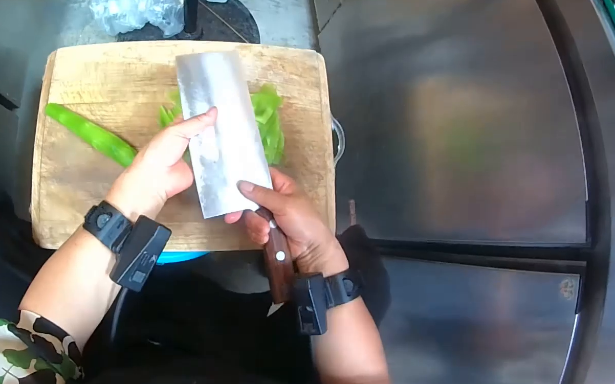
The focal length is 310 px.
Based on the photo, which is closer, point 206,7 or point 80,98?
point 80,98

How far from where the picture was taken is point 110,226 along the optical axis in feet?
0.825

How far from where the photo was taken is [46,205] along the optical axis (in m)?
0.345

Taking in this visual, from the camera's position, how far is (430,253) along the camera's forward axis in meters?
0.456

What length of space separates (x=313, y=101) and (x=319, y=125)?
43 millimetres

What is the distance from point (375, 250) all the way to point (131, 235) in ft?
1.168

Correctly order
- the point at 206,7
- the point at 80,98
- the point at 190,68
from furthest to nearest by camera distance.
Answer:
1. the point at 206,7
2. the point at 80,98
3. the point at 190,68

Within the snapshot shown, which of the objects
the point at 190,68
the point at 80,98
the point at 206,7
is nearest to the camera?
the point at 190,68

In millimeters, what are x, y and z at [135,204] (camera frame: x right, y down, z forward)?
(-169, 13, 276)

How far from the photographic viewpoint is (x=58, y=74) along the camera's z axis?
0.359 m

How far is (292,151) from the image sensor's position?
499 millimetres

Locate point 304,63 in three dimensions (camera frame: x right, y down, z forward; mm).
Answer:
(2, -221, 512)

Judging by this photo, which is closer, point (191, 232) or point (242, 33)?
point (191, 232)

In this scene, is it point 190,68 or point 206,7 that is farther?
point 206,7

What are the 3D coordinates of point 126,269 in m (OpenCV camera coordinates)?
(-0.157, 0.070, 0.237)

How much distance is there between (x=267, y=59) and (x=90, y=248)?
15.73 inches

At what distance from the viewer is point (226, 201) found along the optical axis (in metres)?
0.345

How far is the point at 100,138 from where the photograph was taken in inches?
13.99

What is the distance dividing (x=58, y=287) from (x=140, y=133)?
0.891 ft

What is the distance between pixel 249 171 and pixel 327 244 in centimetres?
12.3

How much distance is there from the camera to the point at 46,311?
0.187 metres

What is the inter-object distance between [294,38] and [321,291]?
2.799 ft

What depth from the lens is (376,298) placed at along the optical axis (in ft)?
1.456
